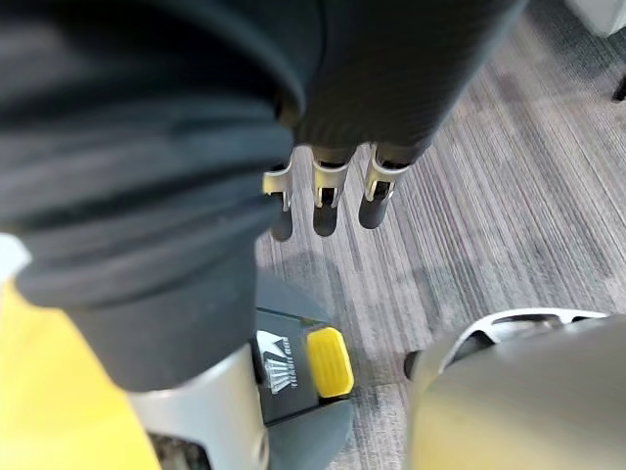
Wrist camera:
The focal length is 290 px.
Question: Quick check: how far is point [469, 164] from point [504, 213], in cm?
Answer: Straight line: 12.0 cm.

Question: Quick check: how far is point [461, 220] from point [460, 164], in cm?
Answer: Straight line: 11.9 cm.

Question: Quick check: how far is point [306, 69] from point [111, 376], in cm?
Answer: Straight line: 7.1 cm.

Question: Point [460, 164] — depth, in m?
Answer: Looks like 0.586 m.

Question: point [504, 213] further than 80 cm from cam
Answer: No.

